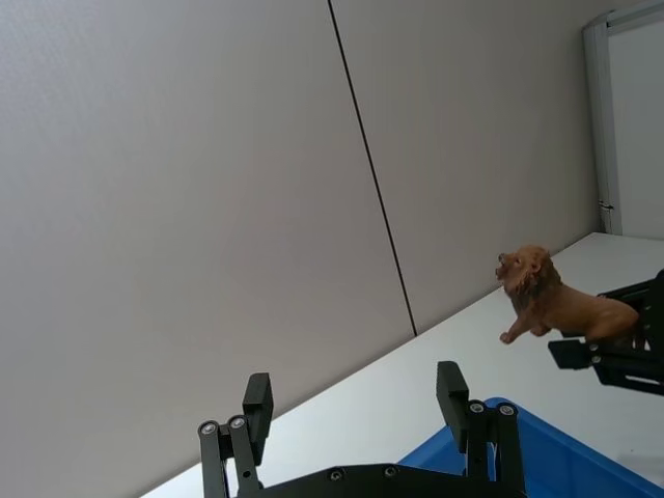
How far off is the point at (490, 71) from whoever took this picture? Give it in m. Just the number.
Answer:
0.601
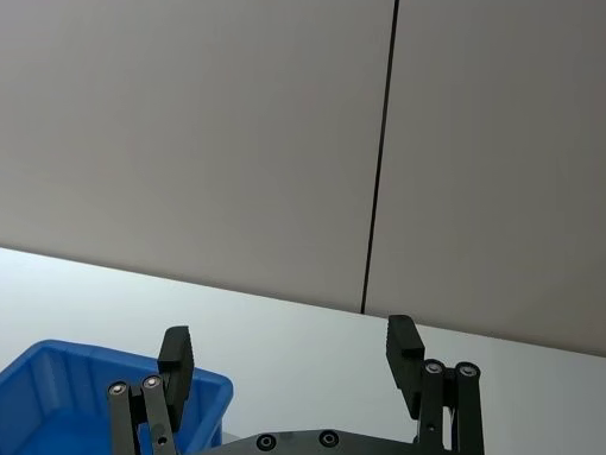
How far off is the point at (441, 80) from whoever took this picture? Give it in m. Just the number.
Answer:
0.466
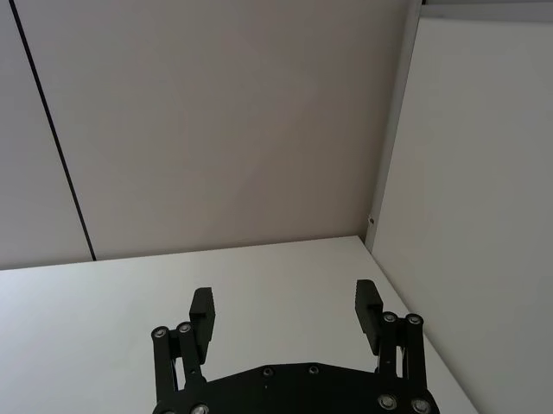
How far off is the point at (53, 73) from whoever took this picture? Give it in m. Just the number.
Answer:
0.383
